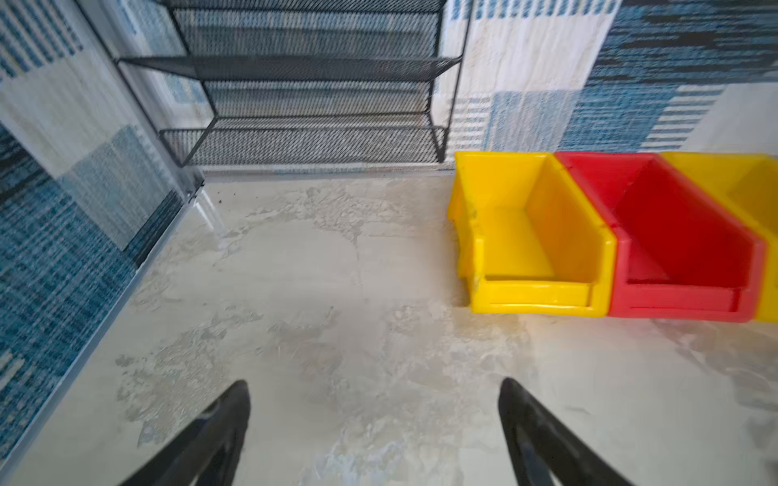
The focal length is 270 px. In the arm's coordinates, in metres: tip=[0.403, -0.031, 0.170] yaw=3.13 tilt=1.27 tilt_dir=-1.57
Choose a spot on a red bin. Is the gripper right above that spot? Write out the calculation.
Red bin: pixel (690, 257)
Going straight down, the gripper lands at: (376, 469)
Gap right in the picture ~ 0.320 m
Gap up in the picture ~ 0.147 m
Picture right, in the arm's axes = (cos(yaw), sin(yaw)) = (cos(3.13), sin(3.13)) = (-1.000, 0.012)
Picture up, in the arm's axes = (-sin(yaw), cos(yaw)) = (-0.012, -1.000)
Move = gap right * picture right + gap up * picture up = 0.320 * (-1.000, 0.012) + 0.147 * (-0.012, -1.000) = (-0.322, -0.143) m
Target = tip + move = (0.403, -0.031) + (-0.322, -0.143) = (0.081, -0.174) m
Length of the move = sqrt((-0.322)**2 + (-0.143)**2) = 0.352 m
Lined up (within 0.02 m)? 0.352 >= 0.02, so no
